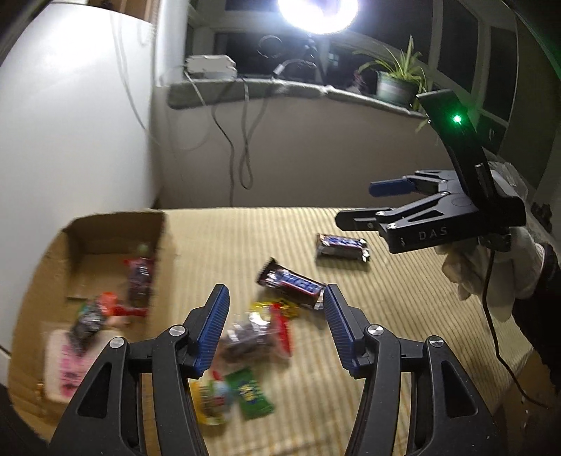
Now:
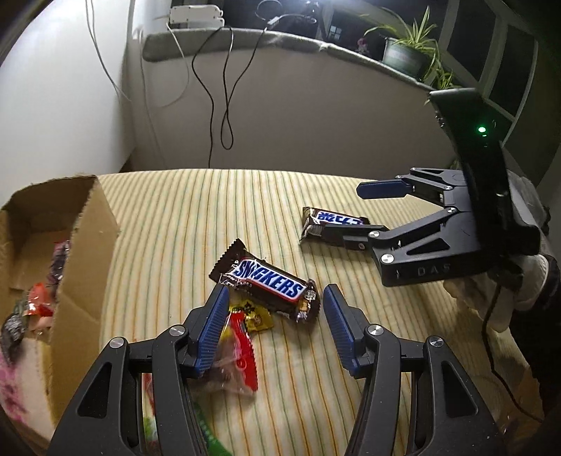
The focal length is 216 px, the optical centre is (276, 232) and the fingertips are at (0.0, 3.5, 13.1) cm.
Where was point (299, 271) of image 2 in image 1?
[315, 277]
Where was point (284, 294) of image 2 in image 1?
[307, 291]
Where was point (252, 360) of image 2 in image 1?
[287, 337]
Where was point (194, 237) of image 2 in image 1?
[238, 258]
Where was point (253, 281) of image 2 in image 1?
[286, 283]
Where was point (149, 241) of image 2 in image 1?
[203, 262]
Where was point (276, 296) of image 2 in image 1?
[301, 292]
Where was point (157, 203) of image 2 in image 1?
[206, 234]
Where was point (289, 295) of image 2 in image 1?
[310, 291]
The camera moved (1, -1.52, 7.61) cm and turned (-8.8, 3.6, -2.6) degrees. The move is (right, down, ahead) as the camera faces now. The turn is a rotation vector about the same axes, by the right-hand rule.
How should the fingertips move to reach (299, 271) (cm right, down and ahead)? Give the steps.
Same point in image 1: (315, 277)
Lens distortion: too large to triangulate
Depth by eye ~ 17.9 cm
Right of the camera = (x - centre x) * depth / focal length = (299 - 276) * 17.9 / 216 = 1.9 cm
Down from the camera = (y - centre y) * depth / focal length = (271 - 232) * 17.9 / 216 = 3.2 cm
Offset = (right, down, depth) - fingertips = (1.9, 3.2, 17.9) - (0.0, 3.5, 13.1) = (1.9, -0.3, 4.8) cm
Would closing now pinch that exact spot? no
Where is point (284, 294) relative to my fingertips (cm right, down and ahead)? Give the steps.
Same point in image 1: (307, 291)
Lens distortion: small
Corrected for the turn = (307, 291) rotated by (8.8, -3.6, 2.6) degrees = (291, 257)
Parallax in y = 257 - 294 = -37 px
Pixels from centre = 257 - 232 = 25 px
Depth = (focal length * move down - pixels from centre * move ahead) / parallax = (216 * (-1.52) - 25 * 7.61) / (-37) = (-328.32 - 190.25) / (-37) = -518.57 / (-37) = 14.0 cm
Right of the camera = (x - centre x) * depth / focal length = (284 - 276) * 14.0 / 216 = 0.5 cm
Down from the camera = (y - centre y) * depth / focal length = (294 - 232) * 14.0 / 216 = 4.0 cm
Offset = (right, down, depth) - fingertips = (0.5, 4.0, 14.0) - (0.0, 3.5, 13.1) = (0.5, 0.5, 0.9) cm
Would closing now pinch that exact spot? maybe
